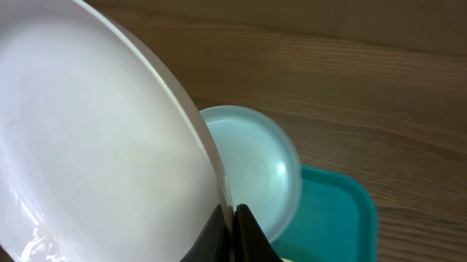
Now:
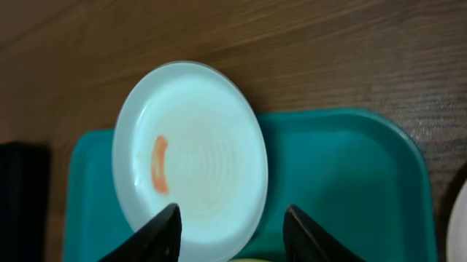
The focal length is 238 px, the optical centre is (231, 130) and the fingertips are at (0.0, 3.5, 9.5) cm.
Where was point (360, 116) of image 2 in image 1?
[348, 182]
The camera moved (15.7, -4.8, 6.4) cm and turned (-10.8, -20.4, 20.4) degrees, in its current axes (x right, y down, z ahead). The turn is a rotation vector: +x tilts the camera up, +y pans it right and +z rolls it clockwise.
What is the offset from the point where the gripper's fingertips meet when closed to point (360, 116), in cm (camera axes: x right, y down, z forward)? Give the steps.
Same point in image 1: (348, 182)
Lens distortion: small
Corrected for the turn = (348, 182) rotated by (10.8, 20.4, -20.4) degrees = (486, 71)
Shift in x = 486 - 360 = 126 px
Pixels from centre = 486 - 231 = 255 px
Depth = (focal length * move right - pixels from centre * move ahead) / shift = (238 * 15.7 - 255 * 6.4) / 126 = (3736.6 - 1632) / 126 = 2104.6 / 126 = 16.7 cm
Right of the camera ~ 9.2 cm
Down from the camera ~ -0.9 cm
From the fingertips = (right, down, depth) - fingertips = (9.2, -0.9, 16.7) - (0.0, 3.5, 9.5) = (9.2, -4.4, 7.2) cm
Would closing now pinch that exact spot? no
